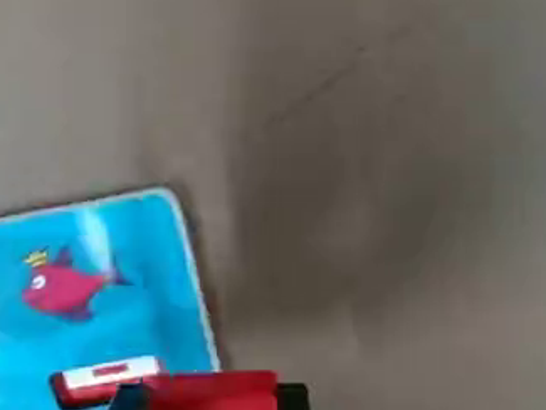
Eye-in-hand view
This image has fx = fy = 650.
Estimate the distance from the camera to the point at column 189, row 66.
Options: 4.2 centimeters | 34.0 centimeters | 16.9 centimeters | 8.4 centimeters
16.9 centimeters
Tell me the distance from the viewpoint to the point at column 266, row 276.
Options: 18.6 centimeters | 48.5 centimeters | 30.0 centimeters | 78.5 centimeters
18.6 centimeters
The point at column 217, row 162 and the point at column 471, row 56: distance?
Options: 3.7 centimeters | 7.3 centimeters
7.3 centimeters
Estimate depth: the point at column 531, row 234.
Options: 18.5 centimeters | 10.5 centimeters
18.5 centimeters
How far off is the point at column 189, row 66 from the point at column 266, row 276?
Options: 9.2 centimeters | 6.2 centimeters
6.2 centimeters
At what distance from the camera does the point at column 471, row 56 appear?
Options: 33.2 centimeters | 125.8 centimeters | 64.7 centimeters | 17.1 centimeters
17.1 centimeters
Guess how far the point at column 217, row 162 is from the lens.
Options: 1.7 centimeters | 8.1 centimeters | 17.6 centimeters | 3.7 centimeters
17.6 centimeters
Let me check the distance from the point at column 531, row 234 to the point at column 493, row 32.
Options: 3.6 centimeters | 5.7 centimeters
5.7 centimeters
